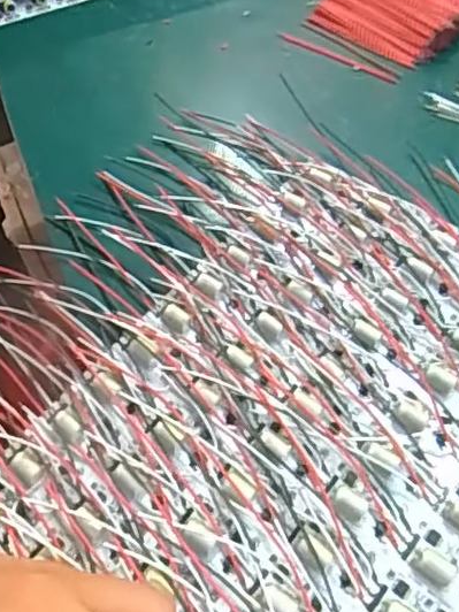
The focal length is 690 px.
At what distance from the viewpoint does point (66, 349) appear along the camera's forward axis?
0.30 meters

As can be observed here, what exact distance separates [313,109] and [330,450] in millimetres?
200

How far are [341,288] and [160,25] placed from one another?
0.25 m

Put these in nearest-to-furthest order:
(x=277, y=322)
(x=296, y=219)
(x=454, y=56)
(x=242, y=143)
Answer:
(x=277, y=322) < (x=296, y=219) < (x=242, y=143) < (x=454, y=56)

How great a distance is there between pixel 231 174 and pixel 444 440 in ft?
0.57

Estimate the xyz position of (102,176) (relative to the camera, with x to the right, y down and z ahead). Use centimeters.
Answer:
(-6.8, -6.9, 36.6)

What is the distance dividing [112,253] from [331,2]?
0.24 metres

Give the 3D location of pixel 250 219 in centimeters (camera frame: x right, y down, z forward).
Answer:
(1.0, -4.3, 34.4)

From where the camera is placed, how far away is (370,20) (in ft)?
1.43

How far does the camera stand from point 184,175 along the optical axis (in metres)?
0.36

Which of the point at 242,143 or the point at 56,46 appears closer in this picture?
the point at 242,143

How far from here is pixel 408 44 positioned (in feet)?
1.39

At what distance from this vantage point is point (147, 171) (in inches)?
14.47

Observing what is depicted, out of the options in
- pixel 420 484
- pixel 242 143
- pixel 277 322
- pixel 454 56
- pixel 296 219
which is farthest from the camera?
pixel 454 56

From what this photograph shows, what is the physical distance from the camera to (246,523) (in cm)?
26.4

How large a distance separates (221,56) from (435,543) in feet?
1.02

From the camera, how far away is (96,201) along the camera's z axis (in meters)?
0.36

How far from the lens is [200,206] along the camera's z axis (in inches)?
13.76

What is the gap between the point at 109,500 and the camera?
0.27 m

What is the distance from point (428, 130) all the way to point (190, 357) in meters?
0.20

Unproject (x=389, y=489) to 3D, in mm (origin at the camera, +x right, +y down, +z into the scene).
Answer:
(60, 69, 270)

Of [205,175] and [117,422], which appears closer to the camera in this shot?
[117,422]

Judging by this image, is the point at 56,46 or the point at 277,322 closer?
the point at 277,322
